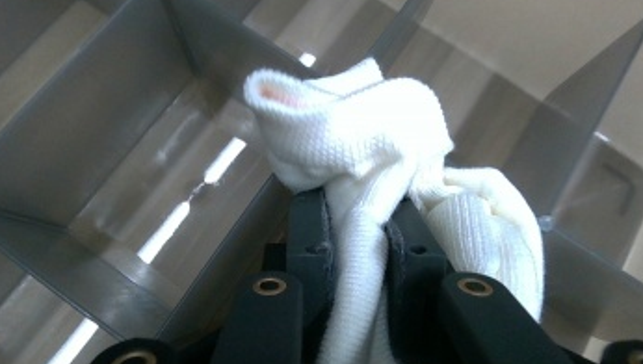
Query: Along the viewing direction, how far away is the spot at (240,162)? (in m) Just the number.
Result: 0.147
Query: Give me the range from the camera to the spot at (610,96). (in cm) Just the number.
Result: 10.8
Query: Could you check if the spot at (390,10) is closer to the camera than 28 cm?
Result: yes
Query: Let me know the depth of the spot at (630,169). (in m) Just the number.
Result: 0.158
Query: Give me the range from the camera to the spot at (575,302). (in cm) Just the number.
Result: 12.2
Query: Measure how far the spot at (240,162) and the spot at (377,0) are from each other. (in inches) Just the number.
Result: 3.5
